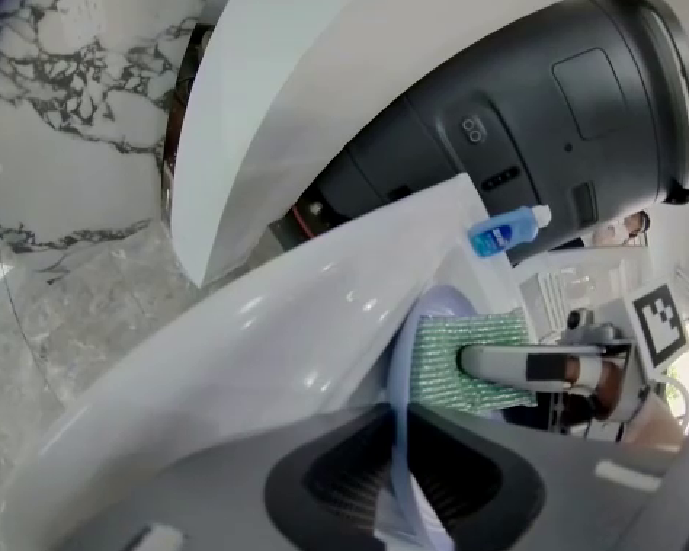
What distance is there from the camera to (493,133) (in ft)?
1.053

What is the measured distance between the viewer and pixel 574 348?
0.294ft

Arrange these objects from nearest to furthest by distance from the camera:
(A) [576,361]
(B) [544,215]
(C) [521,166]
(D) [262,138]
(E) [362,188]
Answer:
(A) [576,361]
(B) [544,215]
(D) [262,138]
(C) [521,166]
(E) [362,188]

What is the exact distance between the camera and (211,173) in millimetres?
344

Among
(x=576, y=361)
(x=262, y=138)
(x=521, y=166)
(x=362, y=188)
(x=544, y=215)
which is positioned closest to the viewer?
(x=576, y=361)

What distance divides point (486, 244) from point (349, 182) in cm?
36.2

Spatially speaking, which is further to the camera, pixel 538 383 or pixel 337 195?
pixel 337 195

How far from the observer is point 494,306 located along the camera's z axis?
10.80 inches

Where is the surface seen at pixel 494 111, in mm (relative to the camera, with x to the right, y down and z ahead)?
(256, -316, 297)

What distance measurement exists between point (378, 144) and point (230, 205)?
31.8 centimetres

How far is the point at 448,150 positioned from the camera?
38.2 centimetres

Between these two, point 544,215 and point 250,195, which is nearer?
point 544,215

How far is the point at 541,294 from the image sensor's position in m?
0.577

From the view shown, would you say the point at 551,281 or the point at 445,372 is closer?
the point at 445,372

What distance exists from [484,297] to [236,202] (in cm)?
45.1

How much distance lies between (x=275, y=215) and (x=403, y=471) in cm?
61.2

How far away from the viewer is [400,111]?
14.91 inches

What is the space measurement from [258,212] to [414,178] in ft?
1.183

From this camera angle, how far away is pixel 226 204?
1.229 feet

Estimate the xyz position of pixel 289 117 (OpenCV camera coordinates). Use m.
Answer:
(-0.079, -0.211, 0.267)

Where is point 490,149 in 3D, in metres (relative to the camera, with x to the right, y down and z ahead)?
(0.271, -0.259, 0.341)

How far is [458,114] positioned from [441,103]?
38 mm

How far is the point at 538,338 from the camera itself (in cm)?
67.4
